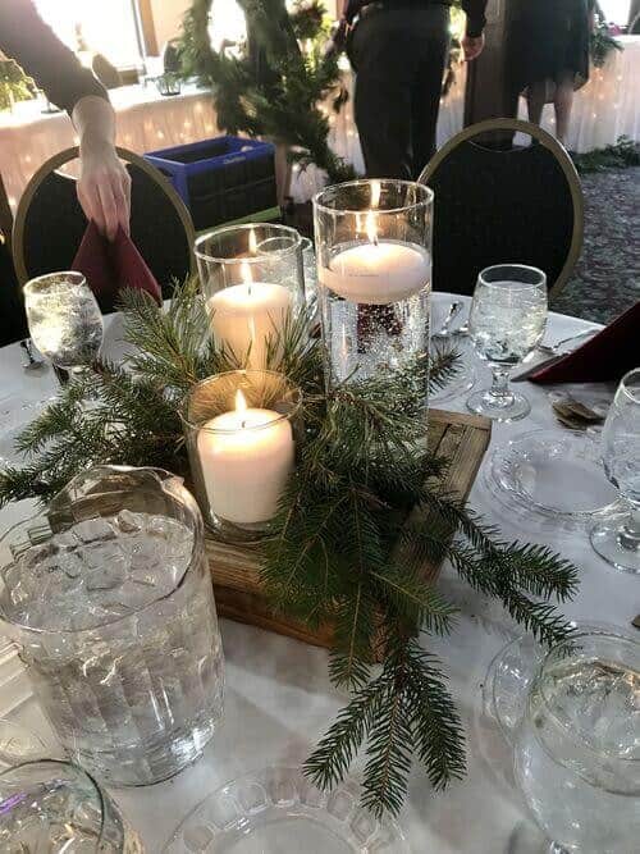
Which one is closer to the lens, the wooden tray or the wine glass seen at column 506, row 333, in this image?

The wooden tray

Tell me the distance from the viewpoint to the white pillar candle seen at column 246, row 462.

0.839 m

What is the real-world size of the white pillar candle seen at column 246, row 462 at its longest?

0.100 m

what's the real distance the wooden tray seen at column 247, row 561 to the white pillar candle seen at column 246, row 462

0.081 m

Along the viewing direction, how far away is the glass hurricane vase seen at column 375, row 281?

0.874 m

